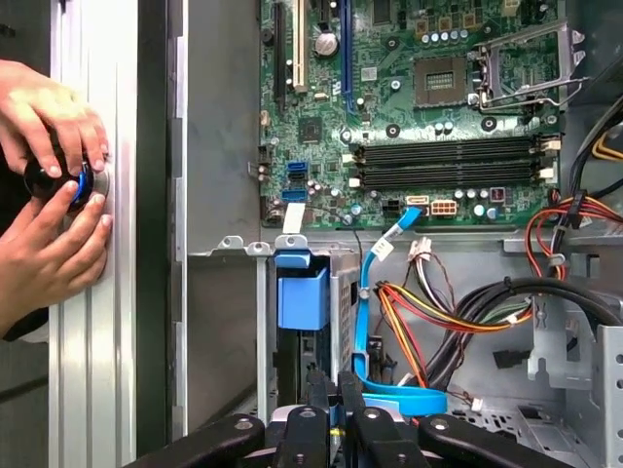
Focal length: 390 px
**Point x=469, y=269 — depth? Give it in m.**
It's 0.314 m away.

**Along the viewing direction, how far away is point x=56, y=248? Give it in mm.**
Approximately 382 mm.

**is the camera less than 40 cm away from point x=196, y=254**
yes

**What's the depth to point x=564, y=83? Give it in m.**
It's roughly 0.269 m from the lens.

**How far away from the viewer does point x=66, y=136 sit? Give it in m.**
About 0.377 m.

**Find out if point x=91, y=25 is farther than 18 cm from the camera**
yes

